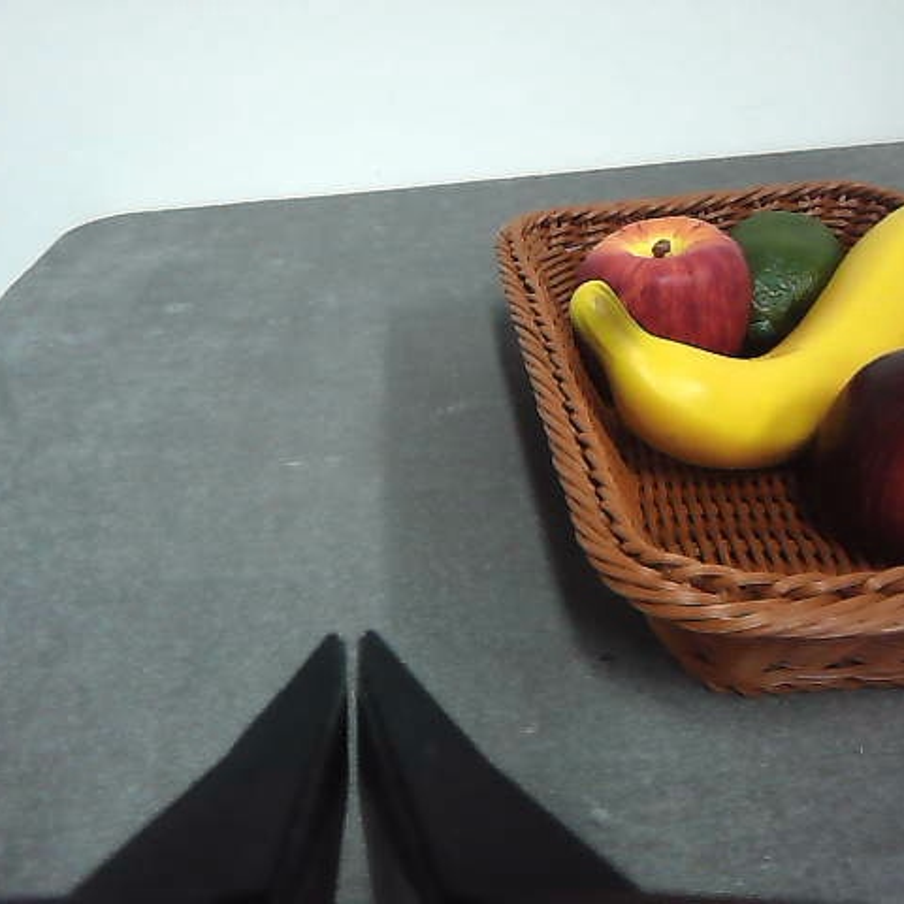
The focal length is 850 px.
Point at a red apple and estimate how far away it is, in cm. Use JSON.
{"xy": [675, 272], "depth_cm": 32.5}
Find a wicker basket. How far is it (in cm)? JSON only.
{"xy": [750, 594], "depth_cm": 20.2}
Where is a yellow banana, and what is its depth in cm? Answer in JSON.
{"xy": [701, 405], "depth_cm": 29.2}
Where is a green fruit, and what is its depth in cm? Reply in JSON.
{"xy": [793, 253], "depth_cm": 36.4}
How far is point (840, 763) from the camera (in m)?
0.230
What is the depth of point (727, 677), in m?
0.239
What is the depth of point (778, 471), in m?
0.319
